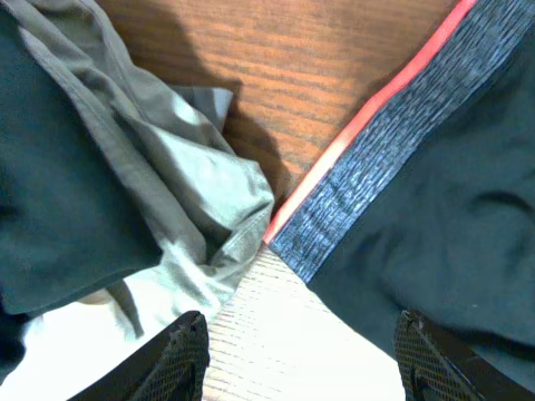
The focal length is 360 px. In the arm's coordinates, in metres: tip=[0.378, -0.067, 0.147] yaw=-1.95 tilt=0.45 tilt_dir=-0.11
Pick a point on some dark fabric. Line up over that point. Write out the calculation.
Dark fabric: at (48, 237)
Spot straight below the gripper: (328, 245)
Offset right in the image ≈ -0.123 m
Offset up in the image ≈ 0.014 m
Image right, in the arm's axes = (cos(yaw), sin(yaw)) = (cos(-1.95), sin(-1.95)) = (-0.370, -0.929)
Image up, in the arm's axes = (-sin(yaw), cos(yaw)) = (0.929, -0.370)
Move = offset right * image right + offset up * image up = -0.123 * (-0.370, -0.929) + 0.014 * (0.929, -0.370) = (0.059, 0.109) m
Goal = tip + move = (0.378, -0.067) + (0.059, 0.109) = (0.437, 0.042) m
Length of the move = sqrt(0.059^2 + 0.109^2) = 0.124 m
Lined up before the move (within 0.02 m)? 0.124 >= 0.02, so no
